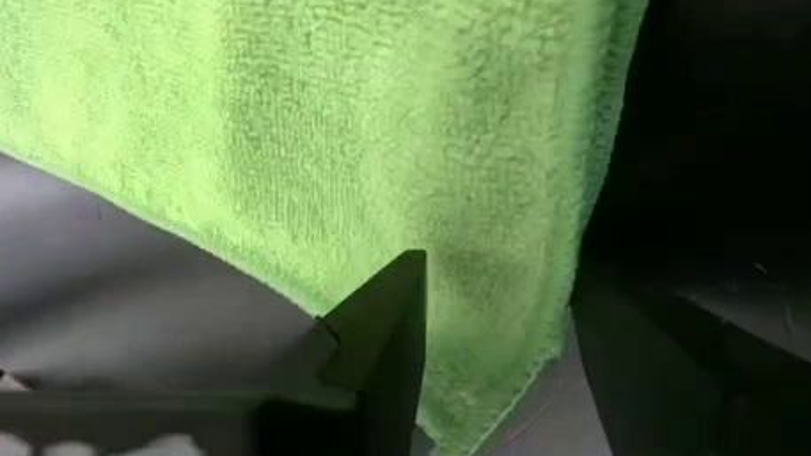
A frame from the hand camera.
shift to point the gripper at the green towel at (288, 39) (centimeters; use signs: + is right and up): (-4, 4)
depth at the green towel (centimeters): 12
